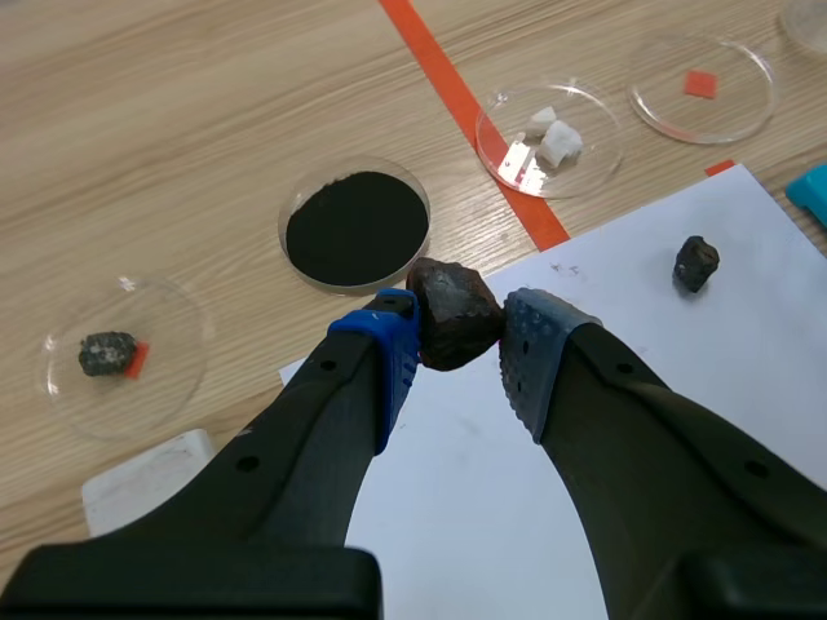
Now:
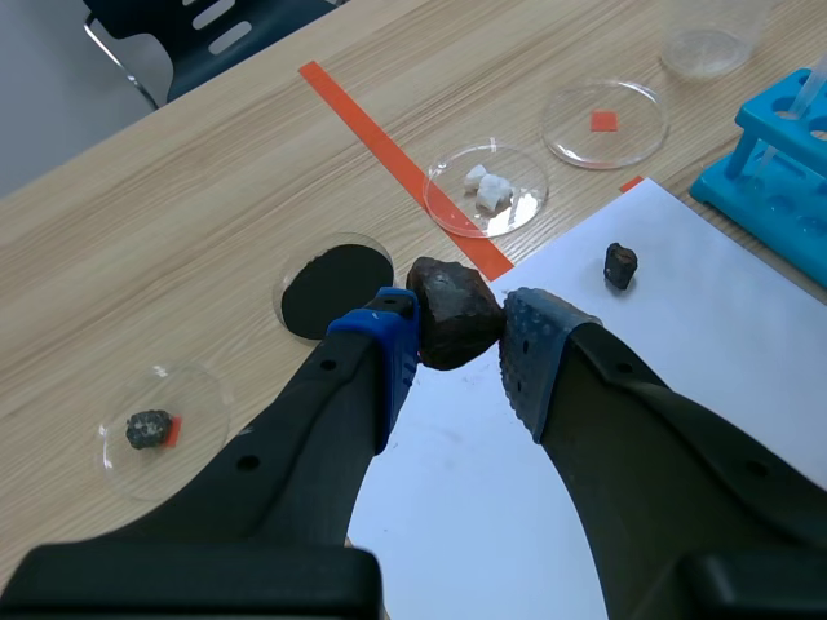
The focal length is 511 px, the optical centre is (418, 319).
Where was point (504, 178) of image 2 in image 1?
[575, 130]
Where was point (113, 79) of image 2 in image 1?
out of view
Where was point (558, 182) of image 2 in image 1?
[637, 148]
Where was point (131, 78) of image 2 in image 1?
out of view
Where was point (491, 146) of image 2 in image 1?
[568, 89]
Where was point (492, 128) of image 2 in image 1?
[568, 65]
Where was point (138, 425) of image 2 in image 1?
[95, 349]
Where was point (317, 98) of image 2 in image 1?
out of view
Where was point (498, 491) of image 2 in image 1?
[515, 501]
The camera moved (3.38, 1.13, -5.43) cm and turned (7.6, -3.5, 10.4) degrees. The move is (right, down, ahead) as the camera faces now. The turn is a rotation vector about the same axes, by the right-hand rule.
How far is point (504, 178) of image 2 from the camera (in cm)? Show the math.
Same point in image 1: (575, 130)
Lens distortion: small
With the camera's turn undone = (575, 130) rotated by (-7.6, 3.5, -10.4) degrees = (572, 174)
Parallax in x = 572 - 504 = 68 px
Pixels from centre = 572 - 418 = 154 px
Depth = (focal length * move right - pixels from centre * move ahead) / parallax = (511 * 3.38 - 154 * (-5.43)) / 68 = (1727.18 - (-836.22)) / 68 = 2563.4 / 68 = 37.7 cm
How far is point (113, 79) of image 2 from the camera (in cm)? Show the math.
Same point in image 1: out of view, so can't triangulate
Estimated depth: about 95.3 cm
